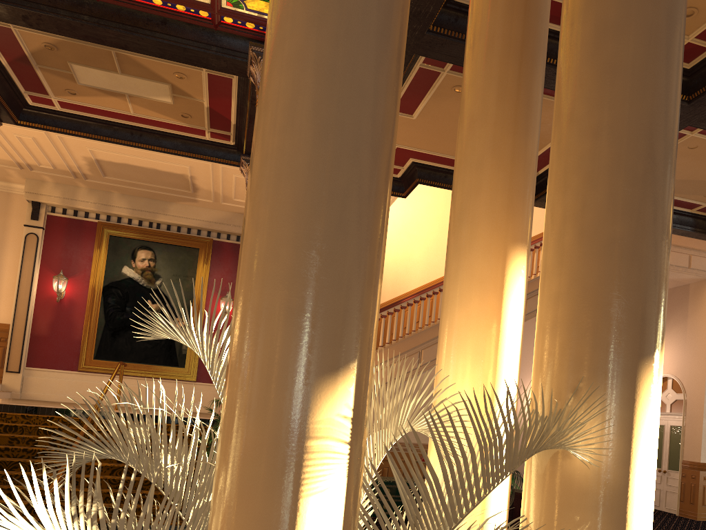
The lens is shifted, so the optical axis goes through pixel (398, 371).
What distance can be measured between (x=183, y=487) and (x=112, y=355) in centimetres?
1342

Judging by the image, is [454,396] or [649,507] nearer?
[649,507]

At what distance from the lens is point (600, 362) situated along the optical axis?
154 cm

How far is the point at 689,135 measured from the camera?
8562 mm

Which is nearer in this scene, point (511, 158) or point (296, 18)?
point (296, 18)

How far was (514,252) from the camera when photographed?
239cm

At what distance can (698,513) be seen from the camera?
13.9 metres

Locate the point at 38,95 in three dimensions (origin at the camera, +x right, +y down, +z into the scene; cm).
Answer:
(-547, -413, 898)

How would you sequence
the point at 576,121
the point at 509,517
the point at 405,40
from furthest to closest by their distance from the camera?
the point at 509,517 → the point at 576,121 → the point at 405,40

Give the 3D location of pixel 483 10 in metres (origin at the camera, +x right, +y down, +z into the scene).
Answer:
(0.32, -1.50, 2.48)

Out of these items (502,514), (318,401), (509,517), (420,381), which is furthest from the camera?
(420,381)

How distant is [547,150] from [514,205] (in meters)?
7.80

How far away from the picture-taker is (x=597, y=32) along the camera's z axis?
163cm

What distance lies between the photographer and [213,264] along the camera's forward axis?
14.5 metres

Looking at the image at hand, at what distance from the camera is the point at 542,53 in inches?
97.9

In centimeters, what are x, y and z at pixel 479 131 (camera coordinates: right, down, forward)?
(31, -97, 243)

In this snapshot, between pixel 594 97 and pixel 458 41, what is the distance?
18.2 ft

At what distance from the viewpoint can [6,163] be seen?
1226 centimetres

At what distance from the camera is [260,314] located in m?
1.32

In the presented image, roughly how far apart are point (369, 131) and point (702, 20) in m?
6.55

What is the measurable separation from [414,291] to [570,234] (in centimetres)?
1463

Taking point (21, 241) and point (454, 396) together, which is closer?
point (454, 396)

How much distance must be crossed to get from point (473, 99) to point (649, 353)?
57.1 inches
